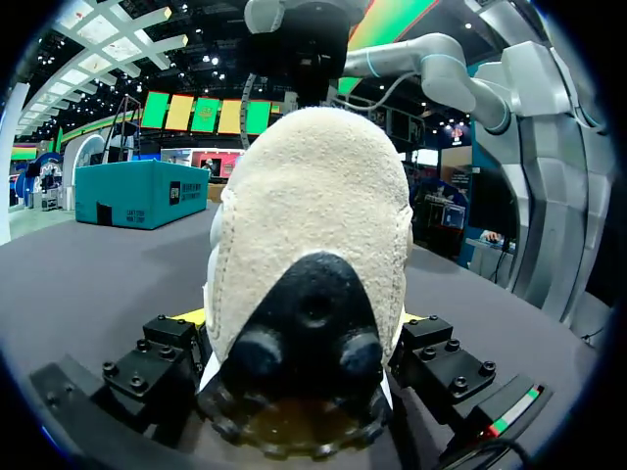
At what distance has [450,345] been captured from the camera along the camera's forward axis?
5.7cm

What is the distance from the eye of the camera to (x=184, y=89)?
3.75m

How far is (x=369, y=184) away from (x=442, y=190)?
4948 mm

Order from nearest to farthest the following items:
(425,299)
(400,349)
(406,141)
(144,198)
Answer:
1. (400,349)
2. (425,299)
3. (144,198)
4. (406,141)

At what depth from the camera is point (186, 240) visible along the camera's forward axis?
0.31 m

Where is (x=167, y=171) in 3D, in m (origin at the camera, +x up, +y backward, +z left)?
(0.136, -0.360, 0.302)

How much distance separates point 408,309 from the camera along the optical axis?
17.4 centimetres

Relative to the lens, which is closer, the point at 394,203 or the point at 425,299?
the point at 394,203

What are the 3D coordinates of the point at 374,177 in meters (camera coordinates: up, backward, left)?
(0.018, -0.060, -0.021)

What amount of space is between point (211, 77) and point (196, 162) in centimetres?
237.2

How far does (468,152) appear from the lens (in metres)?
2.99

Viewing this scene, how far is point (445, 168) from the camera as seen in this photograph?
3775 mm

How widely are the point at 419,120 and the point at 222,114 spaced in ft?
14.39

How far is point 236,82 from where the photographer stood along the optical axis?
13.344 feet

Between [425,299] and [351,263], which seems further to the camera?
[425,299]

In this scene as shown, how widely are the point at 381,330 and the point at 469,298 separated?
0.24 meters

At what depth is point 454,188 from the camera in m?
3.60
